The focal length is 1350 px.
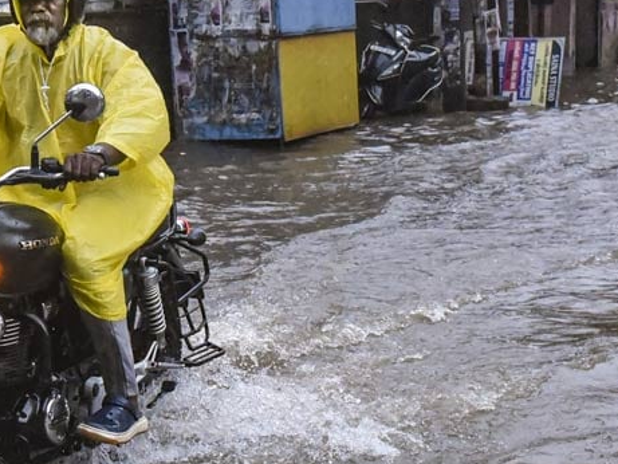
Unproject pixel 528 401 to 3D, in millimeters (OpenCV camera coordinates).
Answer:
(846, 657, 5398)

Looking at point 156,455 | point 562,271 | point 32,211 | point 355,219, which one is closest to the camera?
point 32,211

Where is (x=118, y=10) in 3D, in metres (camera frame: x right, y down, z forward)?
(-2.02, -2.37, 14.21)

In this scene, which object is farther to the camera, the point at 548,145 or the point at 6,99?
the point at 548,145

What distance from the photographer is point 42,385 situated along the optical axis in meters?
4.07

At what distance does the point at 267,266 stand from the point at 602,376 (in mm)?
2758

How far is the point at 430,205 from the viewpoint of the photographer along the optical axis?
10302mm

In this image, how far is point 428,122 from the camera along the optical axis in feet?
53.8

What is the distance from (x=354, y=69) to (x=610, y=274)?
26.5 feet

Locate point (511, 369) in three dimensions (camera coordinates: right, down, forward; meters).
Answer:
(0.85, 0.58, 5.86)

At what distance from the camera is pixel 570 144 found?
14076 mm

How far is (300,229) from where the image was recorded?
9317mm

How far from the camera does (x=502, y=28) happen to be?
2095 cm

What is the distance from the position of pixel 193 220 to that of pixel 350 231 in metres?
1.14

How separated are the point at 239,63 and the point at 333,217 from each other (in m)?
4.67

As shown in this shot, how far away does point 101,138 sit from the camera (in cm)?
409

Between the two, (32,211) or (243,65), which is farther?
(243,65)

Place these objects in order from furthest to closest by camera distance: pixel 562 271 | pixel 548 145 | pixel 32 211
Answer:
1. pixel 548 145
2. pixel 562 271
3. pixel 32 211

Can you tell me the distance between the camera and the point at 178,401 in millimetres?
5184

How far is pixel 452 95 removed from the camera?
17676 millimetres

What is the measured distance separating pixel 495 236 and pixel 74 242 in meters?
5.25

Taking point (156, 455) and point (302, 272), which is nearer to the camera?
point (156, 455)

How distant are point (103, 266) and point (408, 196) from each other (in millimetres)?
6774
